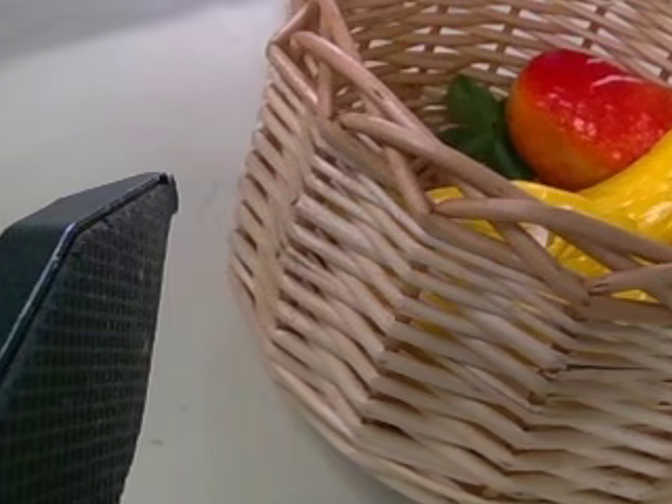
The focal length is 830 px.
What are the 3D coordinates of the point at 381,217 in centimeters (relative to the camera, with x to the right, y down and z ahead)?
(1.0, -0.8, 17.5)

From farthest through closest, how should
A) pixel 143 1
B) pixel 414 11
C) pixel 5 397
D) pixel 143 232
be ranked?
pixel 143 1 > pixel 414 11 > pixel 143 232 > pixel 5 397

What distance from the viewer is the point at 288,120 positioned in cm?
19.6

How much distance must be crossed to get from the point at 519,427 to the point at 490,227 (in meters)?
0.047

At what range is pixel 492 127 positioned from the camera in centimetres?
30.1

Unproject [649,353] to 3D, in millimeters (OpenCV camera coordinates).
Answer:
(61, 20, 160)

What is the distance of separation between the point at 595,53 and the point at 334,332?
16.8 cm

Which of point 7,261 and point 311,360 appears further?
point 311,360

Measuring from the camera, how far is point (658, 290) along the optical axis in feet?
0.502

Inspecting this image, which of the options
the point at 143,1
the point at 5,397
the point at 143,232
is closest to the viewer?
the point at 5,397

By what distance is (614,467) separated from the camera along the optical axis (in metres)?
0.183

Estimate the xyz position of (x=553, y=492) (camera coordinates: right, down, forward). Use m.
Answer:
(0.049, 0.054, 0.189)

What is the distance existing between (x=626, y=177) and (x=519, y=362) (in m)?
0.100

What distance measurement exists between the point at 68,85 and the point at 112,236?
278 millimetres

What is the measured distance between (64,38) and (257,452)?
0.220 metres

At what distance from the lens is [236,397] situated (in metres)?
0.238

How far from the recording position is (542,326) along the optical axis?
16.4cm

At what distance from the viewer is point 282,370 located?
223mm

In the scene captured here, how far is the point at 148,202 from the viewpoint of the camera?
9.4 cm

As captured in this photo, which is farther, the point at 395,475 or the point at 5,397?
the point at 395,475

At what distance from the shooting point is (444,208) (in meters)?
0.161

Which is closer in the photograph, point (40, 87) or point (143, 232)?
point (143, 232)

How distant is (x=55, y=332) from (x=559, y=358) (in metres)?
0.120
